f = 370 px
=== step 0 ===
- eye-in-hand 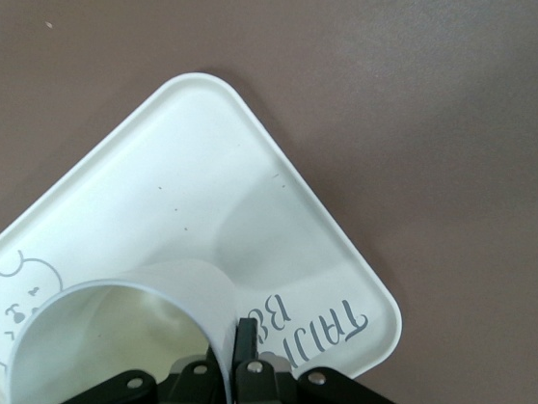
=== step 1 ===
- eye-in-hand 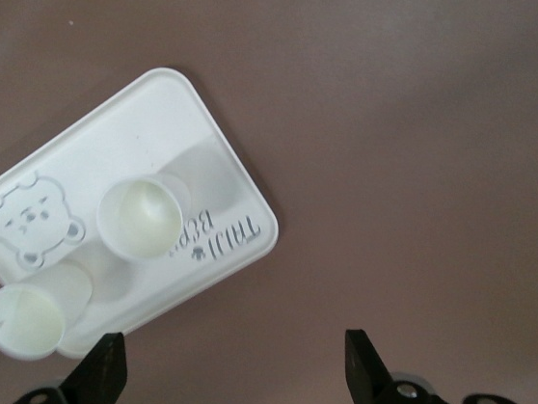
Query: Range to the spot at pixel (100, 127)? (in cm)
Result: 38.6 cm
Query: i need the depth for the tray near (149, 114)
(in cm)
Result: 38.1 cm
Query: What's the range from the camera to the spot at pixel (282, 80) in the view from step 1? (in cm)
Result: 37.3 cm
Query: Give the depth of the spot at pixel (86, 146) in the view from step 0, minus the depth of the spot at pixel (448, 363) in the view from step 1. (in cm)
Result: -18.6 cm
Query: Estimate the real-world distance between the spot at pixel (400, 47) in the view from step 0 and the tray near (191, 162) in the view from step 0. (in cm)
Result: 14.4 cm
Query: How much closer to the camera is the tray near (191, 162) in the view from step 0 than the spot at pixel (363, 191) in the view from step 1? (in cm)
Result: 15.4 cm
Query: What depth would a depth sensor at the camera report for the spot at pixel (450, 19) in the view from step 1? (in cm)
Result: 35.5 cm
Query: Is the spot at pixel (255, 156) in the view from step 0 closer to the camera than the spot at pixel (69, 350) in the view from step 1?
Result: yes
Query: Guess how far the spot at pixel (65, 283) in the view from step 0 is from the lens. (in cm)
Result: 27.1 cm
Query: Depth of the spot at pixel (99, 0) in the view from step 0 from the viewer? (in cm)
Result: 23.2 cm
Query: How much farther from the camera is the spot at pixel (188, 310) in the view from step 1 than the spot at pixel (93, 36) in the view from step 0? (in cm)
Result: 19.7 cm
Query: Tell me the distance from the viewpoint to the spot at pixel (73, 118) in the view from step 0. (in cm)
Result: 24.8 cm
